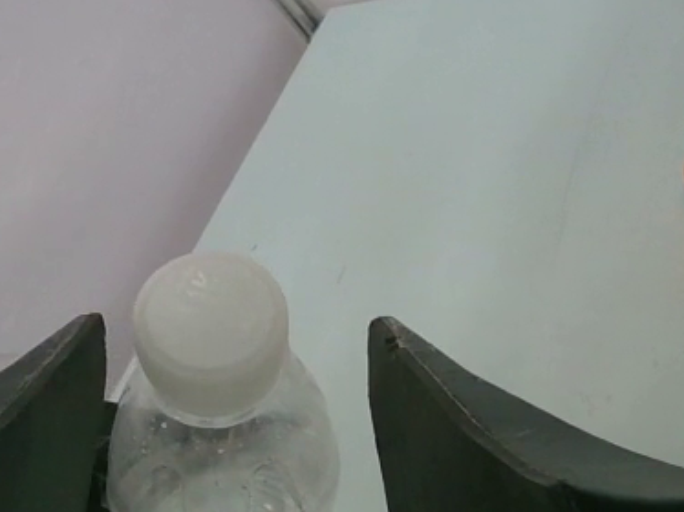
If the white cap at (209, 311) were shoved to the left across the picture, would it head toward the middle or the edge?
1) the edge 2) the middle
1) the edge
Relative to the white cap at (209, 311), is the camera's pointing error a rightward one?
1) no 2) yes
2) yes
